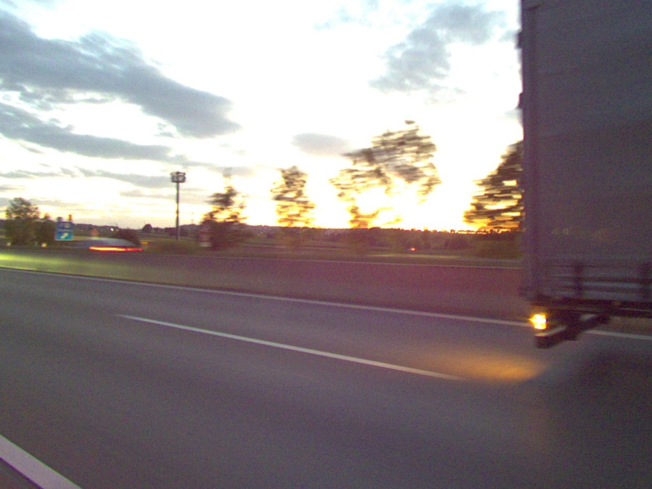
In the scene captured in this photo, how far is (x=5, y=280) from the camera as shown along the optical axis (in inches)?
749

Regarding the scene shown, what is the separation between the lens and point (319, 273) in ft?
40.8

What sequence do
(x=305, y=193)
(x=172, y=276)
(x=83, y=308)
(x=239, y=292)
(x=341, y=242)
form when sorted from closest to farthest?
(x=83, y=308) < (x=239, y=292) < (x=172, y=276) < (x=341, y=242) < (x=305, y=193)

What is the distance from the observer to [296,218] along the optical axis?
148 ft

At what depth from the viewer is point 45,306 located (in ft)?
38.2

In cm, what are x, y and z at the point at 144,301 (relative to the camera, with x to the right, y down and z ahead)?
(-408, 125, 1216)

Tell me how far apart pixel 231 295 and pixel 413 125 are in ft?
85.8

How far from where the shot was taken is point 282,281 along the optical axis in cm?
1317

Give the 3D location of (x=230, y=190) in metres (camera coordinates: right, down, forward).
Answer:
(-8.86, -4.88, 50.03)

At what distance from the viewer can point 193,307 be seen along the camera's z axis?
11.3 m

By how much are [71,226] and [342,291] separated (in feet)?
234

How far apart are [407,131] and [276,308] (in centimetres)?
2770

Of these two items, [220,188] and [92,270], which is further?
[220,188]

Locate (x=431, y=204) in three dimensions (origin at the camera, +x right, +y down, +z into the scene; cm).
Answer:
(700, -264, 3620)

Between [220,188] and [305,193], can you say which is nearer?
[305,193]

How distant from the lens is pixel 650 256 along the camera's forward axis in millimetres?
4755

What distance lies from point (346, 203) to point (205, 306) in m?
28.7

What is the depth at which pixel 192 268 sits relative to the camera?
15.6 metres

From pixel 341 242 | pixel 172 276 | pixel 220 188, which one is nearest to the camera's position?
pixel 172 276

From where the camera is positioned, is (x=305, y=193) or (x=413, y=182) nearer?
(x=413, y=182)

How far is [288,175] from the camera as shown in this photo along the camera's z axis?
43.5m

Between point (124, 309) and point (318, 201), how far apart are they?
34.6 metres

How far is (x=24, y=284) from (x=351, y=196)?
26.8 meters
